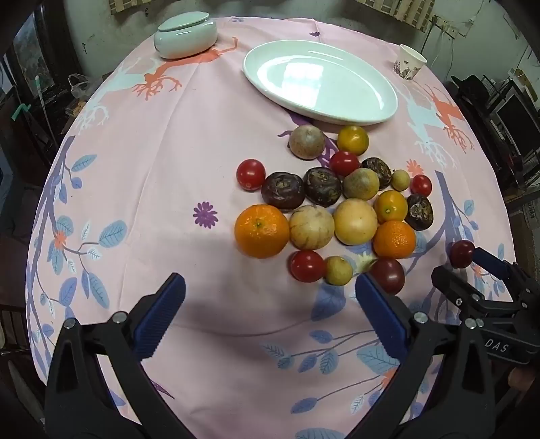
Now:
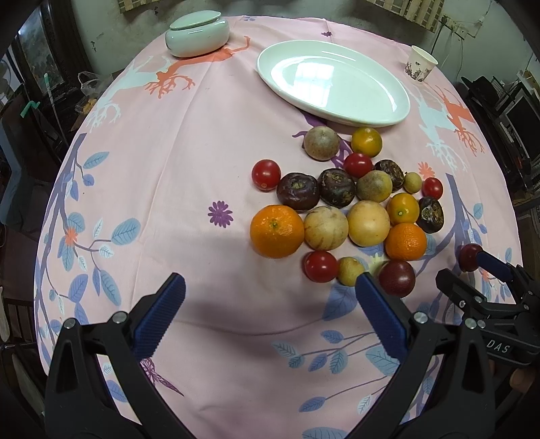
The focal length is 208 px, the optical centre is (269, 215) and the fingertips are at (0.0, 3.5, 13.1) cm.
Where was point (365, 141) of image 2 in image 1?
[351, 139]
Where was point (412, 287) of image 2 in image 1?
[401, 286]
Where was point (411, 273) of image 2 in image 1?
[401, 271]
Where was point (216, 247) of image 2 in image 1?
[201, 248]
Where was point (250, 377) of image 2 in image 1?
[240, 379]
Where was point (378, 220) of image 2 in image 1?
[365, 218]
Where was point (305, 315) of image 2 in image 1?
[293, 315]
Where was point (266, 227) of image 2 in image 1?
[250, 227]
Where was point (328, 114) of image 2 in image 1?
[314, 113]
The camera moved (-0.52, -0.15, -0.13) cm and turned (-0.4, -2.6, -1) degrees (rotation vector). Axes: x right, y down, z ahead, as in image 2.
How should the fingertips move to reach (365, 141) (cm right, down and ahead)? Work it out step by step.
In image 1: (351, 139)
Lens distortion: too large to triangulate
Estimated depth ≈ 20.7 cm
Right of the camera ≈ 10.8 cm
Down from the camera ≈ -8.3 cm
Offset = (right, down, depth) - fingertips = (10.8, -8.3, 20.7) - (0.0, 3.5, 13.1) = (10.8, -11.8, 7.6) cm
Between the fingers? no
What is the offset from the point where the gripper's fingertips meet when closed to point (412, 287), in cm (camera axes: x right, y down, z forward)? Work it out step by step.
In image 1: (401, 286)
Lens distortion: too large to triangulate
Estimated depth ≈ 15.2 cm
Right of the camera ≈ 13.3 cm
Down from the camera ≈ 6.8 cm
Offset = (right, down, depth) - fingertips = (13.3, 6.8, 15.2) - (0.0, 3.5, 13.1) = (13.3, 3.3, 2.1) cm
Between the fingers? no
